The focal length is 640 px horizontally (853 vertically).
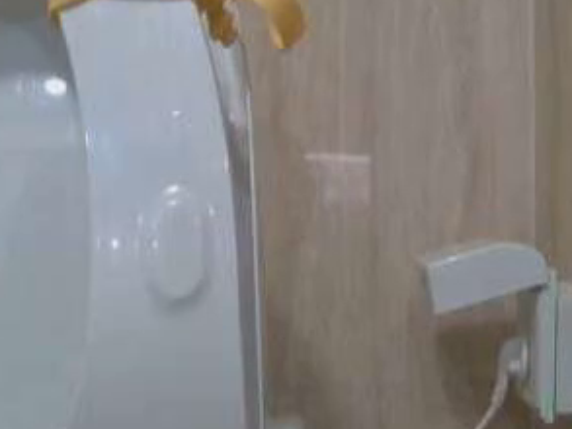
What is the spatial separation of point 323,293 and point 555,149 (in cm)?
26.7

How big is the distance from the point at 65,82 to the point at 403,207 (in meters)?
0.337

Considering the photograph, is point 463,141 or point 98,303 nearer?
point 98,303

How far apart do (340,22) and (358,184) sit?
0.129 metres

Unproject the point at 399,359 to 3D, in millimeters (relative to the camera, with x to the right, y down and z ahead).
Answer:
(120, 112, 635)

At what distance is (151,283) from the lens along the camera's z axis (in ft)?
1.094

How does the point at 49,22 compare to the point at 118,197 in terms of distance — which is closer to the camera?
the point at 118,197

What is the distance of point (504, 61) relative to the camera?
2.108 ft

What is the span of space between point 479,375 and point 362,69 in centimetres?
26.8

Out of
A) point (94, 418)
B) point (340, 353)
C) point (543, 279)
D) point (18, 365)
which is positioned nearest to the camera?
point (94, 418)

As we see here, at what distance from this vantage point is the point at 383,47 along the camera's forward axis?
0.657 meters

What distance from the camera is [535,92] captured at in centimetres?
63.9

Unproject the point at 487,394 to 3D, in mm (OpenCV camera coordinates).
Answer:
(210, 139, 621)

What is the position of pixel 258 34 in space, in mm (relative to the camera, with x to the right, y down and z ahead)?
(-25, -142, 678)

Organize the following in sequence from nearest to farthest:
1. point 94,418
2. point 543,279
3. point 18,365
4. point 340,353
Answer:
point 94,418
point 18,365
point 543,279
point 340,353

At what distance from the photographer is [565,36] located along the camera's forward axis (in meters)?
0.618

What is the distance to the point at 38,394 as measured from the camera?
41.7 centimetres

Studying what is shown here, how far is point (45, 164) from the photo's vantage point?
44.3cm

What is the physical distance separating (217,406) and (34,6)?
0.257 metres

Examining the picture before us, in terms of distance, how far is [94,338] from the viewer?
331 millimetres

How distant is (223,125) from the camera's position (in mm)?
352

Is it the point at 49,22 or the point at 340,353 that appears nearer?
the point at 49,22

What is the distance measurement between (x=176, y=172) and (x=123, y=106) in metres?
0.042
